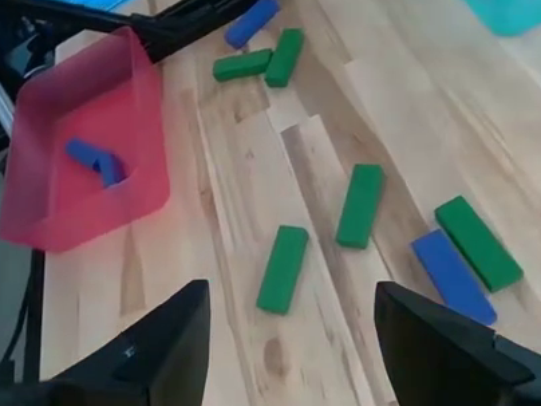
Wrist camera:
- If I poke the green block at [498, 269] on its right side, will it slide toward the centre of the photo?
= yes
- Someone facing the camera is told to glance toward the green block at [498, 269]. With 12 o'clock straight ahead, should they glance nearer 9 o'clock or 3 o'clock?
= 9 o'clock
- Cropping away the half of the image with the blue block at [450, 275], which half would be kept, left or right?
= left
